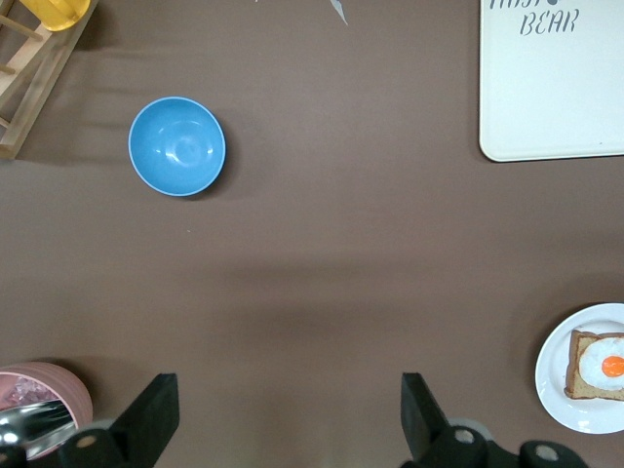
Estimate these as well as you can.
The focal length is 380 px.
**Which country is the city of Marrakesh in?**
Morocco

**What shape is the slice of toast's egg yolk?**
The yolk is round.

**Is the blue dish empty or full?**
Empty

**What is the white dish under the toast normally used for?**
It is normally used for serving food.

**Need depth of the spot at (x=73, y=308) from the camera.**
0.610 meters.

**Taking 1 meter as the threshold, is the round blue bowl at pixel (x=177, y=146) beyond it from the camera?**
No.

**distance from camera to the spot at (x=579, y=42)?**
0.543 meters.

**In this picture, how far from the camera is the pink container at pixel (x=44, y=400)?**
0.592 meters.

